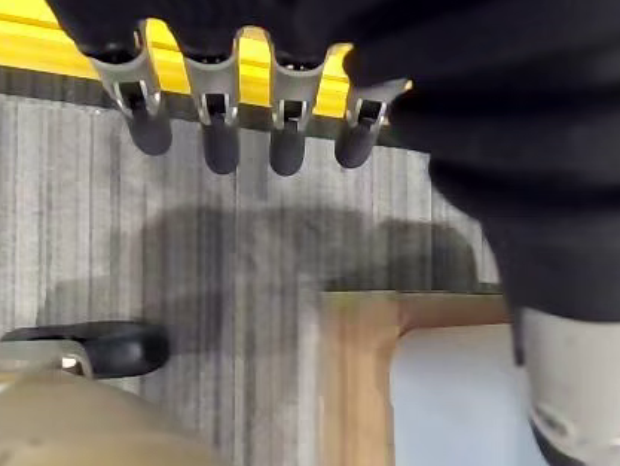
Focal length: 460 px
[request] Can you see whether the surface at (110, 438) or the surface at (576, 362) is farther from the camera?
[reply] The surface at (110, 438).
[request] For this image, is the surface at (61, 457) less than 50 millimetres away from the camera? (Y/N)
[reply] N.
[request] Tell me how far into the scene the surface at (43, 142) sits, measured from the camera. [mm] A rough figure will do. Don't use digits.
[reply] Five hundred twenty-three millimetres.
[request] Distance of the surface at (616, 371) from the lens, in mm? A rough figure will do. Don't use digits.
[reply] Sixty-nine millimetres.
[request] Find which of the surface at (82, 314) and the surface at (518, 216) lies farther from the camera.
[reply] The surface at (82, 314).
